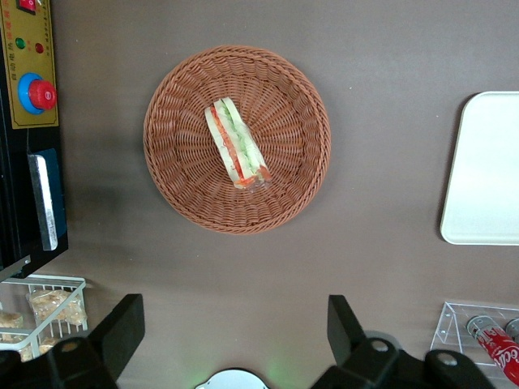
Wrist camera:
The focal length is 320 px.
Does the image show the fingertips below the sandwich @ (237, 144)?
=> Yes.
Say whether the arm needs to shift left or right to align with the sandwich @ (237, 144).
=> From the hand's current position, the sandwich @ (237, 144) is to the left.
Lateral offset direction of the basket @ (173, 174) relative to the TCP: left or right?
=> The lateral correction needed for the basket @ (173, 174) is to the left.
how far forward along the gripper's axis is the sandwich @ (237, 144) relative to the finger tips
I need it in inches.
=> The fingertips would come level with the sandwich @ (237, 144) after a forward move of 12 in.
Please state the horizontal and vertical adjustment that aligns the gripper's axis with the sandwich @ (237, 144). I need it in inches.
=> In the end effector's frame, pointing the fingers straight at the sandwich @ (237, 144) calls for a shift of 1 in left and 3 in up.
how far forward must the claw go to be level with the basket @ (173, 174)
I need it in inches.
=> In the pointing direction, the distance still to close between the jaws and the basket @ (173, 174) is 15 in.
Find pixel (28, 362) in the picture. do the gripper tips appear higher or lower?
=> In the picture, the gripper tips appear higher than pixel (28, 362).
